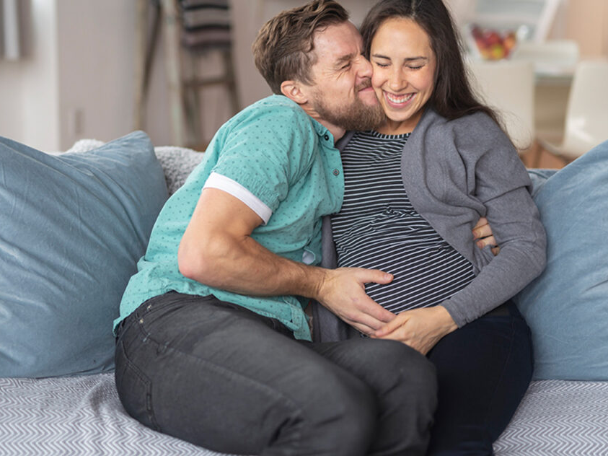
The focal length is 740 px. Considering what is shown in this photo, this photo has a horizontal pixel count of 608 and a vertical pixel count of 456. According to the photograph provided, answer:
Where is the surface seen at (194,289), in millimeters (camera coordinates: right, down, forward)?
(-192, 108, 1302)

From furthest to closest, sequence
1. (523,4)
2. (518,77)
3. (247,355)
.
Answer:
(523,4) → (518,77) → (247,355)

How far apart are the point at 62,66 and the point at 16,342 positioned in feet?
8.19

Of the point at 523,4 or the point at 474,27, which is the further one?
the point at 523,4

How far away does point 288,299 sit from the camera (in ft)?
4.60

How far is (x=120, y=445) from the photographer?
1119mm

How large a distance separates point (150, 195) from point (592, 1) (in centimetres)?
644

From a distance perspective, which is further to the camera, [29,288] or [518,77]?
[518,77]

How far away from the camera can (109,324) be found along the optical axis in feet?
4.63

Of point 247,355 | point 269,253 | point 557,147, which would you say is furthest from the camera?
point 557,147

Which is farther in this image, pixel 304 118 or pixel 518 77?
pixel 518 77

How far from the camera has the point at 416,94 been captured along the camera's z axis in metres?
1.52

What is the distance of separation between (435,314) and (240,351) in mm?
416

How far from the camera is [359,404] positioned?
1.01 meters

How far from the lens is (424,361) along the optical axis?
3.74 ft

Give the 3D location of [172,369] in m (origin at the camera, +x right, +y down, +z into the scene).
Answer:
(-0.20, 0.21, 1.12)

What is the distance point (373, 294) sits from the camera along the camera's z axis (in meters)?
1.41

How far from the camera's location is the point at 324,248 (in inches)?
59.5

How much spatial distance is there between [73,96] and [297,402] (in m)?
3.05

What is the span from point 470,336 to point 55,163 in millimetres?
851

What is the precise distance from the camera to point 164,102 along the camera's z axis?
472cm

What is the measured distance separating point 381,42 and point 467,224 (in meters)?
0.41

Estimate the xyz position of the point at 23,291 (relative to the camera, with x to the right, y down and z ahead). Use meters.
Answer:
(-0.50, 0.11, 1.33)
